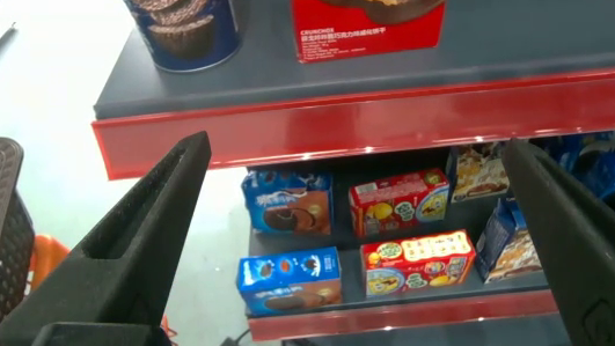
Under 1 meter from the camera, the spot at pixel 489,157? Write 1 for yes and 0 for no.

1

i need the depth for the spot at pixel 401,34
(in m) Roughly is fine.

about 0.25 meters

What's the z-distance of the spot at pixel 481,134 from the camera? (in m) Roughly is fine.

about 0.25 meters

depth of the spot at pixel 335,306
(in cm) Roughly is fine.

about 55 centimeters

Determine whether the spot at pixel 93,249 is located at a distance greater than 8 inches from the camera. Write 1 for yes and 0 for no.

0

